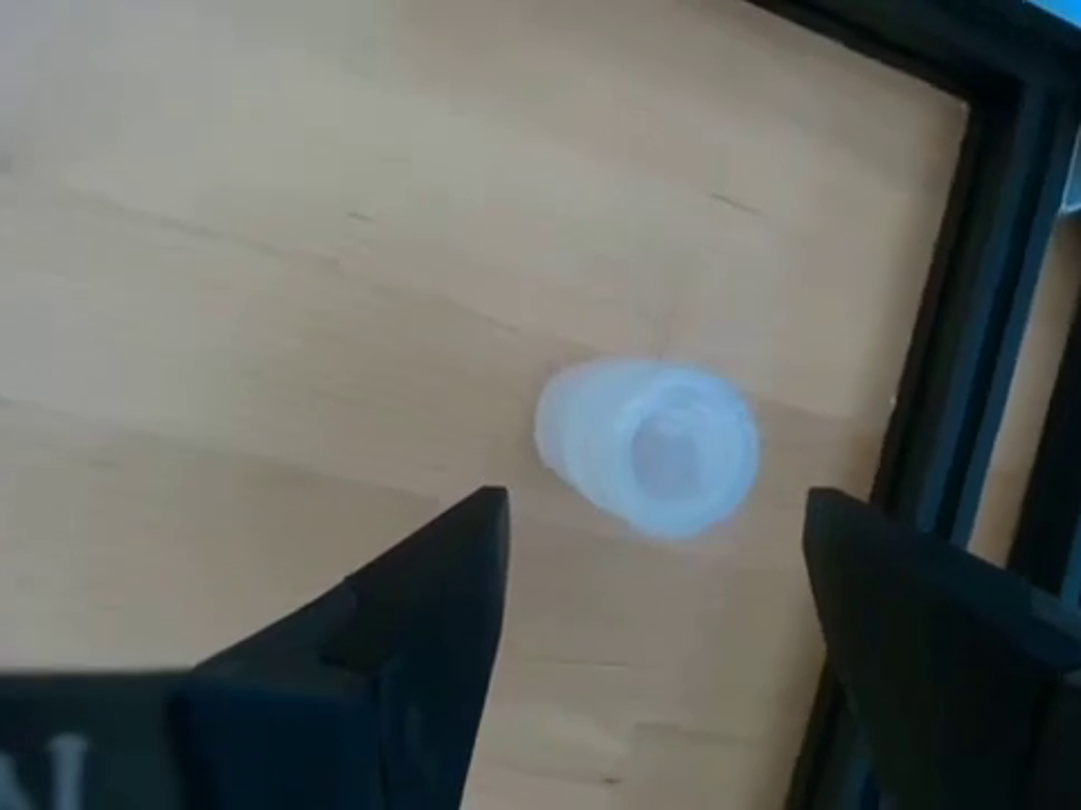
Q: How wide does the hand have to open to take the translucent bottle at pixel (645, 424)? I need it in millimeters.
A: 30
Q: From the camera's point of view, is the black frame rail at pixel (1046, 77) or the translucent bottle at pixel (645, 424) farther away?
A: black frame rail
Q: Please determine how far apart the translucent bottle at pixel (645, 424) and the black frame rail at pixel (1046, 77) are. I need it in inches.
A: 6.5
